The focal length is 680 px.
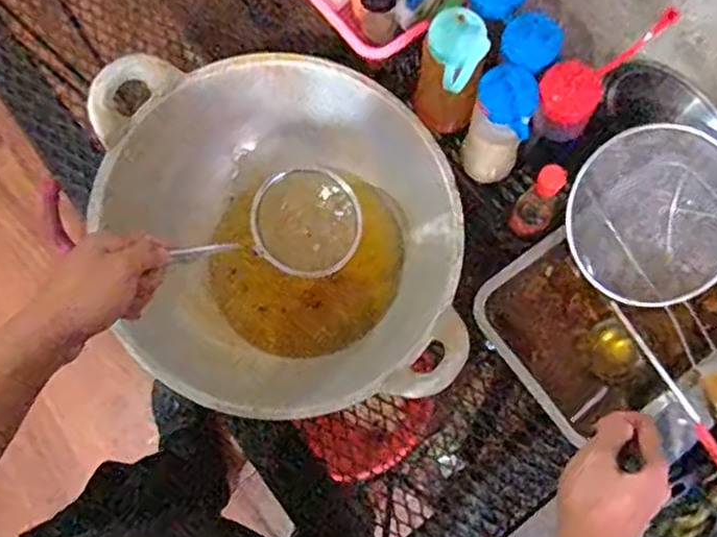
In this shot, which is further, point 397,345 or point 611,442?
point 397,345

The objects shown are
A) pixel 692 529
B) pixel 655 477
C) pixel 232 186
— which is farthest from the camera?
pixel 232 186

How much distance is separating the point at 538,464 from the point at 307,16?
0.627 metres

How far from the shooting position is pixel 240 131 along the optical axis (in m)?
0.771

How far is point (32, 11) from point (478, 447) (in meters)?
0.776

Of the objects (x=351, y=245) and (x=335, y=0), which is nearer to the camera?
(x=351, y=245)

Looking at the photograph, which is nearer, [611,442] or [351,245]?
[611,442]

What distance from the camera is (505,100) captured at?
66.9 centimetres

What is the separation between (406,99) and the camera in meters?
0.859

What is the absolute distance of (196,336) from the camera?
31.20 inches

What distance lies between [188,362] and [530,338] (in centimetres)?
39.5

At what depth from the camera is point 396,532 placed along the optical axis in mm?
734

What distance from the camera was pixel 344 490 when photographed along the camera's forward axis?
2.451 feet

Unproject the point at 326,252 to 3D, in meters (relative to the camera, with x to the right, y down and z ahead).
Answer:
(-0.033, -0.016, 0.724)

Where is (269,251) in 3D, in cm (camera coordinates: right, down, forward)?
(-9.3, -1.8, 72.7)

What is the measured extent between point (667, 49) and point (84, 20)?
714 millimetres

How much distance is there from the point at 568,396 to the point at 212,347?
409 mm

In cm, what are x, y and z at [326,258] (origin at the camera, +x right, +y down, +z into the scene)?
(-3.3, -1.1, 72.4)

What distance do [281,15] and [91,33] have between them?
244 mm

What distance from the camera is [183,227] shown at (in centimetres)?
80.1

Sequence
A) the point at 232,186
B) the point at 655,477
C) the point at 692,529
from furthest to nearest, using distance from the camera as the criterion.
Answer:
the point at 232,186
the point at 692,529
the point at 655,477

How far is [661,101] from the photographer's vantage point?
0.802 metres

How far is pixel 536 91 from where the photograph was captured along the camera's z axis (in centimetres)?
66.7
